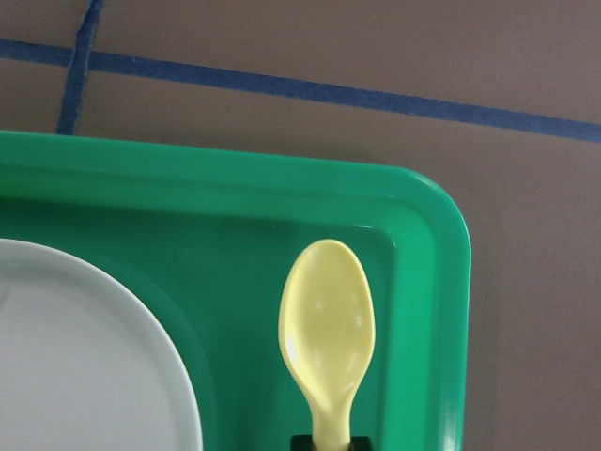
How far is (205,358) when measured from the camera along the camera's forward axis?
0.20m

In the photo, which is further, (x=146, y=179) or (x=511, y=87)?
(x=511, y=87)

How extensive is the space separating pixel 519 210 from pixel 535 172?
0.074 feet

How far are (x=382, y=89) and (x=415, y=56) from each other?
2.6 centimetres

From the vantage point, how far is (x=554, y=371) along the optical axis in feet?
0.72

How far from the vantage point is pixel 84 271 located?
184mm

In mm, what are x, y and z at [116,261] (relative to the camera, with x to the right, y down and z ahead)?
(-86, 16, 205)

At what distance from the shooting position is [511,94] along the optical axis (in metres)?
0.23

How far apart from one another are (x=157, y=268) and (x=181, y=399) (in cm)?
6.0

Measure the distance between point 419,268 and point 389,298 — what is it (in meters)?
0.02

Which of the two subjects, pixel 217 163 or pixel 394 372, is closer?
pixel 217 163

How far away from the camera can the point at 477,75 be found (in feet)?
0.76

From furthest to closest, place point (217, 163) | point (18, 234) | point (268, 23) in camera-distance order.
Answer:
point (268, 23) > point (18, 234) > point (217, 163)

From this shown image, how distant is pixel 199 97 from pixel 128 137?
4.0 centimetres

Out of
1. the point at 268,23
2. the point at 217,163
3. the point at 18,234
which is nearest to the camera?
the point at 217,163

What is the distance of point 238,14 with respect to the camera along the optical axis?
0.22 m

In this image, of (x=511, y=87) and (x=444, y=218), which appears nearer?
(x=444, y=218)

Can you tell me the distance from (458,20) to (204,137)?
0.490 ft

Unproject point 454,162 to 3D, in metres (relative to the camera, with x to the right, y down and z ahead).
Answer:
(0.080, -0.034, 0.227)

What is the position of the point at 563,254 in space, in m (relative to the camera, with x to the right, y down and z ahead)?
(0.137, 0.014, 0.227)

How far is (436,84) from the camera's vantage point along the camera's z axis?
0.23 m

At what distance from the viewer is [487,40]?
0.23 meters

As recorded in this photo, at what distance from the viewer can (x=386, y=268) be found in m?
0.21
